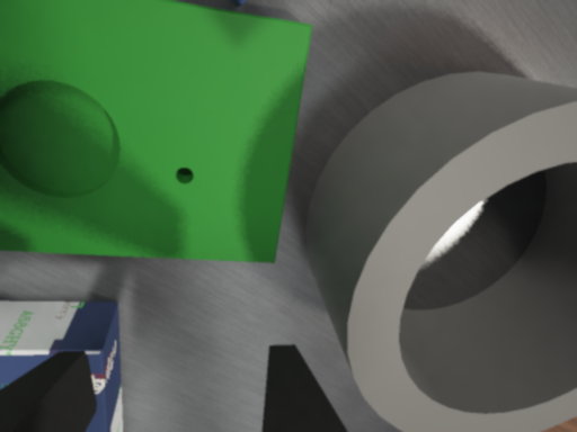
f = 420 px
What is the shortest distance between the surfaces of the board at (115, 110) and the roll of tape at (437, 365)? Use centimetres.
1.0 centimetres

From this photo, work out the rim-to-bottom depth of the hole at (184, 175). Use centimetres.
0.7 centimetres

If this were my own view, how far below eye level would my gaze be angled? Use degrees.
63°

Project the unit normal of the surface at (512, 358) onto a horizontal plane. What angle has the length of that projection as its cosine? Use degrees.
0°

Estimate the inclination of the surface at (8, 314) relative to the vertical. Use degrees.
0°

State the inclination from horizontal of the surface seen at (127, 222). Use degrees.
0°

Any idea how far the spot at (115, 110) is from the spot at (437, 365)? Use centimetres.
12.2 centimetres

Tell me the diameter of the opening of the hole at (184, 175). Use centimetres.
0.5 centimetres

